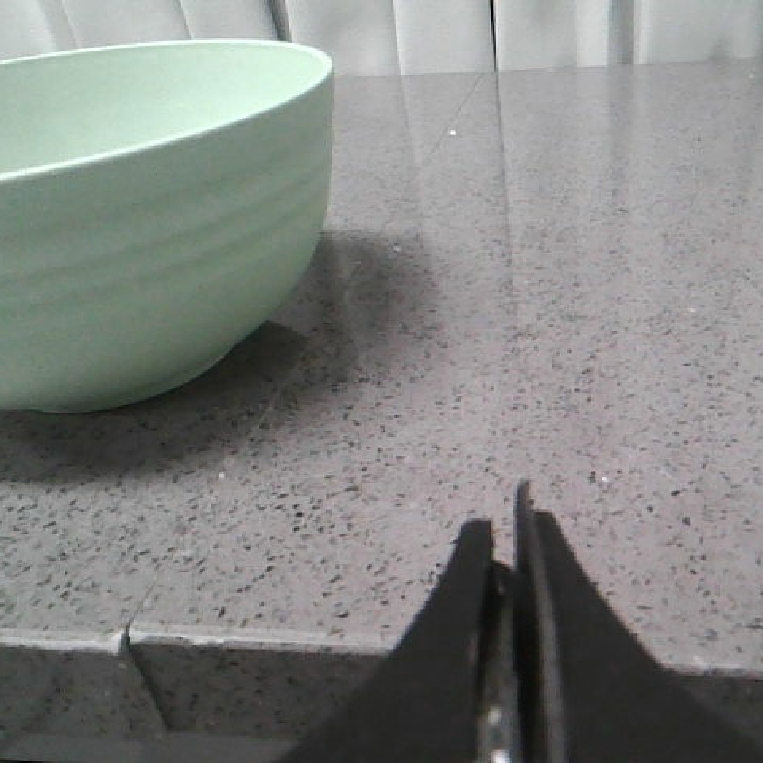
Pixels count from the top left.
the bowl at pixel (143, 215) axial distance ahead of gripper (centimetres): 11.1
alignment offset from the gripper axis to the bowl at pixel (143, 215) (centimetres; count right and down as positive): -9.7, -3.4
